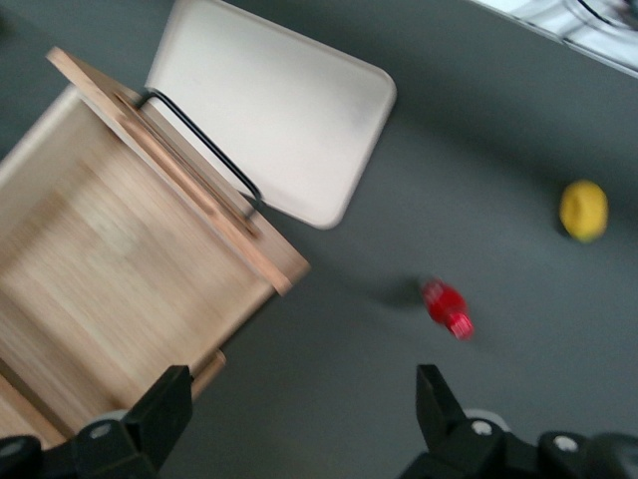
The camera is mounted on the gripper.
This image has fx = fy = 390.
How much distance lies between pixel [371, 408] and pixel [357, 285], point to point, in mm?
About 219 millimeters.
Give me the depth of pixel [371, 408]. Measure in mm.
About 668 millimeters.
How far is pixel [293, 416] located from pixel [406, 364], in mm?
About 221 millimeters.
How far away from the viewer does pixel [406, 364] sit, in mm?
About 656 millimeters.
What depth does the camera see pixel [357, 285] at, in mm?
About 650 millimeters.
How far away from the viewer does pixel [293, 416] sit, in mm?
About 681 millimeters.
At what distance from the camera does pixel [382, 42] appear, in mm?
About 610 millimeters.
